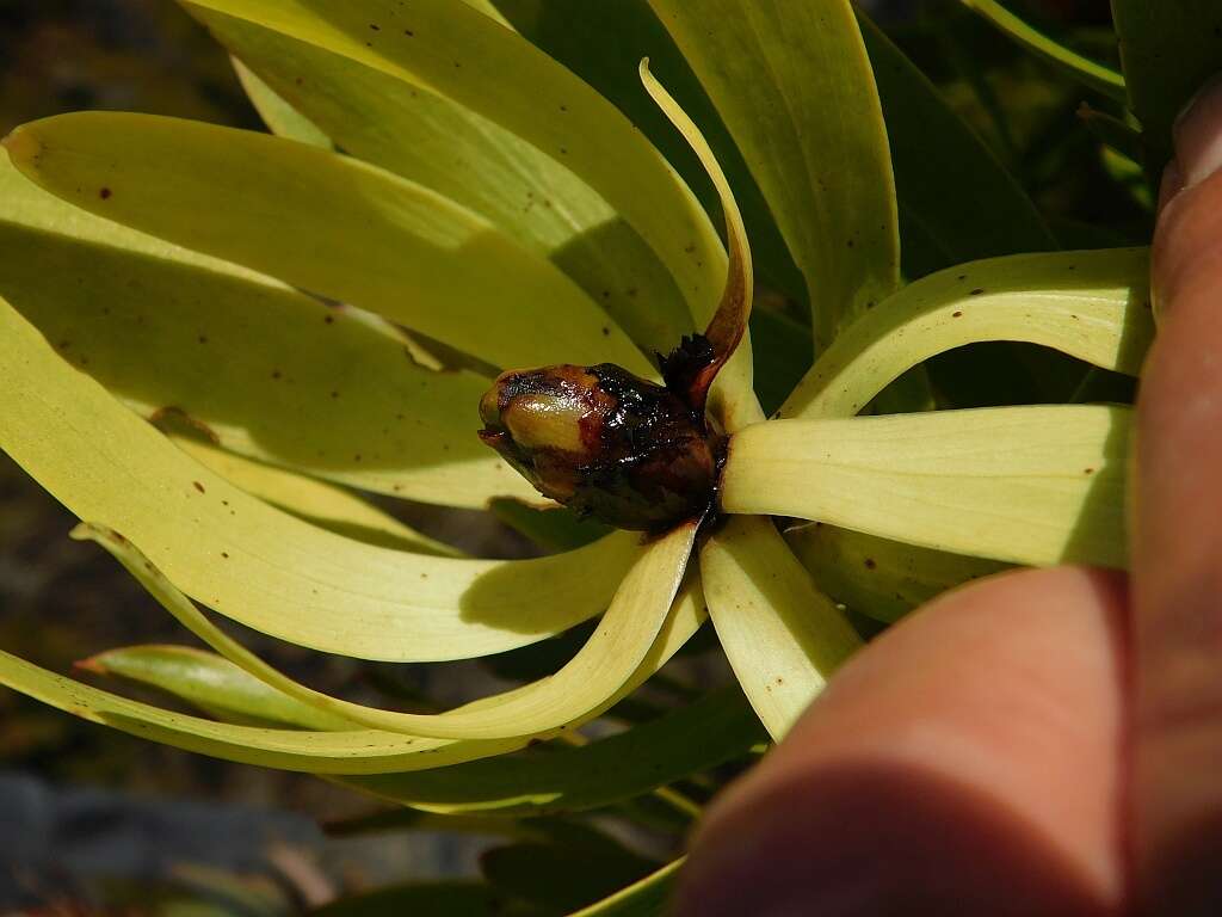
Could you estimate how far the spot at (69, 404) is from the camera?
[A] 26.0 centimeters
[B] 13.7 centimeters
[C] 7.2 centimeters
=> B
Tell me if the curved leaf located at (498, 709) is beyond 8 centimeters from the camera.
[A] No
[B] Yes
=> B
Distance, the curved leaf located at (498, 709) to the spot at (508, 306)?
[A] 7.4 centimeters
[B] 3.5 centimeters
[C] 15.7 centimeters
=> B
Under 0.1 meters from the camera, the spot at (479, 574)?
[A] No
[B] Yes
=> A
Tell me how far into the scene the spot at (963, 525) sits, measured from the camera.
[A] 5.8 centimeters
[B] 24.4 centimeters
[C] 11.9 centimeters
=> C
